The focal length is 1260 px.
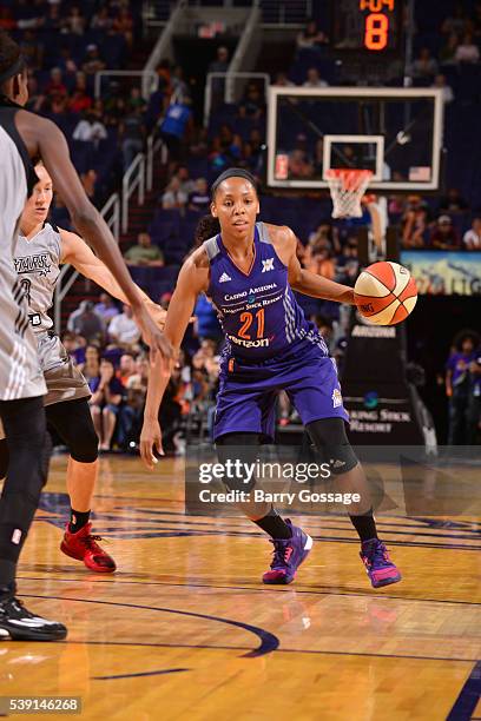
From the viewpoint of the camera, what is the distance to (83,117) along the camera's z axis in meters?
21.2

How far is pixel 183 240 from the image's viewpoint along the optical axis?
61.0ft

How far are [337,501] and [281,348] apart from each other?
312 cm

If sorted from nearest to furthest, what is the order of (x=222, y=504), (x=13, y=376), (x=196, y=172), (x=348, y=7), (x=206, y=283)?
(x=13, y=376) → (x=206, y=283) → (x=222, y=504) → (x=348, y=7) → (x=196, y=172)

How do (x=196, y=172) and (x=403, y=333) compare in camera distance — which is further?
(x=196, y=172)

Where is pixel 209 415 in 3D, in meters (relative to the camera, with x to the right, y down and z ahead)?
(-0.37, 0.65, 14.82)

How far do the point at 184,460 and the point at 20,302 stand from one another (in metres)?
9.80

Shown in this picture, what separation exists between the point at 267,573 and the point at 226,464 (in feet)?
1.84

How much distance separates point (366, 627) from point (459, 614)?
541mm

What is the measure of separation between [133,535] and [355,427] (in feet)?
20.4

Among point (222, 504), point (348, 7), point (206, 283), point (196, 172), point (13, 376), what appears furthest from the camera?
point (196, 172)

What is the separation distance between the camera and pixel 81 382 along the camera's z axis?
6.27 metres

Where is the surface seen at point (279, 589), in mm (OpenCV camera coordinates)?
(183, 1061, 5816)

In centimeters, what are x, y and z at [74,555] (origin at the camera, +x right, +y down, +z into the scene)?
(-85, 100, 647)

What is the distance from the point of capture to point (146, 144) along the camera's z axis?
839 inches

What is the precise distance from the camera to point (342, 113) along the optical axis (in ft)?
47.3

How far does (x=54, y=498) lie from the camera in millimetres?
9672

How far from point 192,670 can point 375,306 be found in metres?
2.65

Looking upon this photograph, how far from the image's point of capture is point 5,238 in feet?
13.9

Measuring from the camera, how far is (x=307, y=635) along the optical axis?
4.70 metres

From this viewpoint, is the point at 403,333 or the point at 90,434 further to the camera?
the point at 403,333

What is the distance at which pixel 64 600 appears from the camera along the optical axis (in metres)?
5.37

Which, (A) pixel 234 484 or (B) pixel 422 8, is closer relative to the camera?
(A) pixel 234 484
